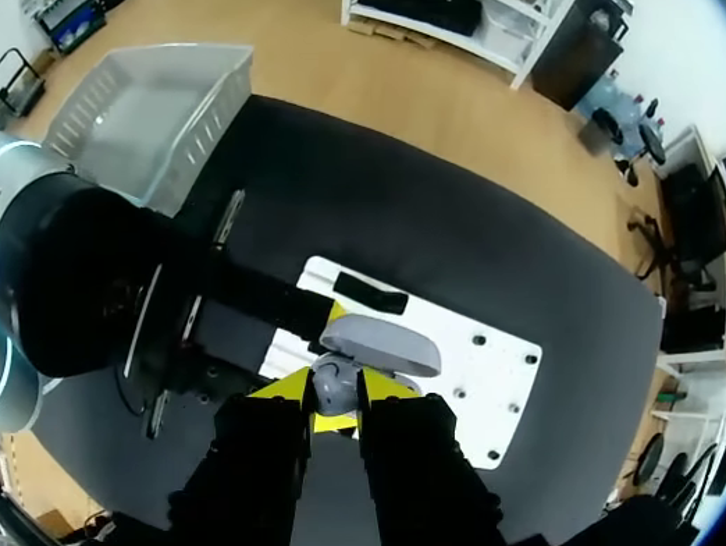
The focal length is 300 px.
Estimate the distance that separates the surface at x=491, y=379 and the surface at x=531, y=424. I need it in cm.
Just about 10.1 centimetres.

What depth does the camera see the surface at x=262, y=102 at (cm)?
I'd estimate 33.7 centimetres.

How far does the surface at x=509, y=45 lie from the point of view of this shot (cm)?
I'd estimate 115.8 centimetres.

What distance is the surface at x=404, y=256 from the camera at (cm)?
Approximately 31.4 centimetres.

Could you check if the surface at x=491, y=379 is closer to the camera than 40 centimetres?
Yes.

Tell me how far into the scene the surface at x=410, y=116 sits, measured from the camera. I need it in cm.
I'd estimate 126.1 centimetres.

